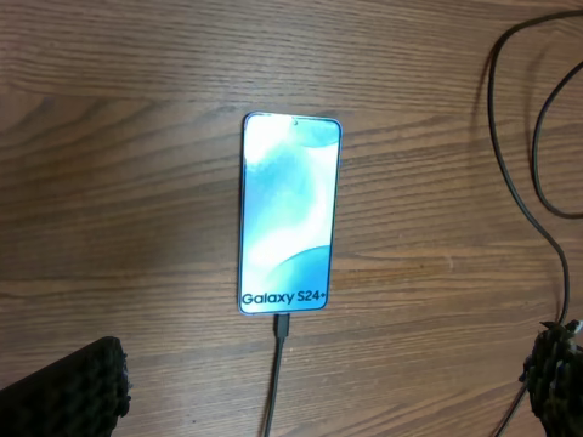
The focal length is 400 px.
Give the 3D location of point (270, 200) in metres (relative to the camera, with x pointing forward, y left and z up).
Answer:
(0.305, 0.016, 0.014)

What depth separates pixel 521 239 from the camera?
388 mm

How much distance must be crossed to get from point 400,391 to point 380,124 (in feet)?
0.86

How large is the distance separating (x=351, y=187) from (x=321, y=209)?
34 mm

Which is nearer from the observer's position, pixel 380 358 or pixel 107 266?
pixel 107 266

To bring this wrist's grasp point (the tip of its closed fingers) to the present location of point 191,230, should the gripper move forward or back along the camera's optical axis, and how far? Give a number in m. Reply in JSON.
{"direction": "forward", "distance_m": 0.208}

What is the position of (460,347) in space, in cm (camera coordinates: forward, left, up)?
(39.7, -17.6, -13.4)

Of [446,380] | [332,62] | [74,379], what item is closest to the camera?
[74,379]

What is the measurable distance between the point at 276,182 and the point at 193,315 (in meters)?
0.12

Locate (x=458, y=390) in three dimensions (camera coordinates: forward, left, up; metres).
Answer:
(0.409, -0.179, -0.184)

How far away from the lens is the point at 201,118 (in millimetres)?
289

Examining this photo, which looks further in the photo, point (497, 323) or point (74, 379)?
point (497, 323)

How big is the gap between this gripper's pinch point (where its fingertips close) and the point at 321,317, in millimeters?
259

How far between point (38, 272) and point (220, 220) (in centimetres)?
12.9

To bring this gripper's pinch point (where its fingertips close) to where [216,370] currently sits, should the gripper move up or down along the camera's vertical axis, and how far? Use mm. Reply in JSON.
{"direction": "down", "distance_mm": 93}

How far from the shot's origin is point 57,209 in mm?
278

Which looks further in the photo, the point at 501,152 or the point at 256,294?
the point at 501,152

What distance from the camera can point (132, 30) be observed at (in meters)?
0.27

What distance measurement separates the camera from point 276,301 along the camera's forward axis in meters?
0.33

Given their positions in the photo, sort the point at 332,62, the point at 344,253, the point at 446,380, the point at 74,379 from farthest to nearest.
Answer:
the point at 446,380
the point at 344,253
the point at 332,62
the point at 74,379

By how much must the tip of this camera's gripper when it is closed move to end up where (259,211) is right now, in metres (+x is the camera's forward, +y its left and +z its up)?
(0.210, 0.029, 0.039)

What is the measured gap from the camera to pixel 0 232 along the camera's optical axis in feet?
0.89

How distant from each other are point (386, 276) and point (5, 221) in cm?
29.3

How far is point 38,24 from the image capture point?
0.834ft

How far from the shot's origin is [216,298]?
1.048 ft

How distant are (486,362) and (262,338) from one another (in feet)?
0.82

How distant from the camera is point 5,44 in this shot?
0.25 meters
